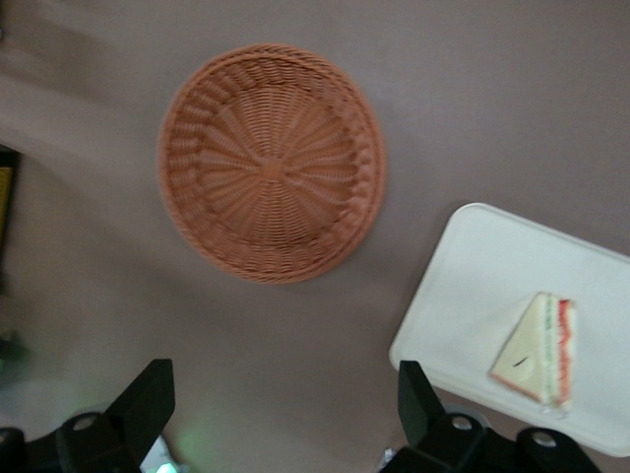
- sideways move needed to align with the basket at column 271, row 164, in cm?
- 4.8 cm left
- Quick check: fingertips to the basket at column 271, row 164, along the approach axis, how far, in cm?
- 37.1 cm
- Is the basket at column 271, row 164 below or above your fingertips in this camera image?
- above
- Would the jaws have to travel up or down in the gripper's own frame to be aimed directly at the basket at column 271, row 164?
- up
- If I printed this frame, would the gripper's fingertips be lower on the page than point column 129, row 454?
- no
